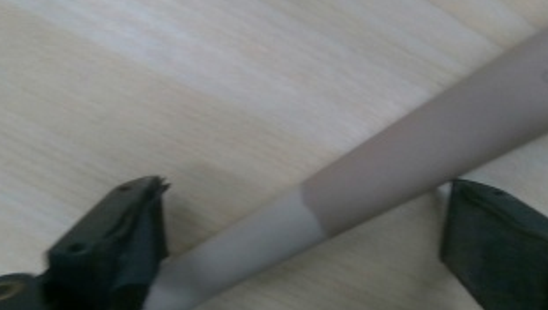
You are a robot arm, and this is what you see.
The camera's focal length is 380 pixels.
Please estimate how far point x=69, y=134 lies from point x=404, y=273. Answer in mm. Reply in plain English.
The distance is about 104 millimeters.
Find the depth of point x=23, y=131. Answer in mm. Reply in plain English.
I'd estimate 107 millimeters.
Would point x=404, y=273 be more than 70 millimeters from the camera in this shot?
Yep.
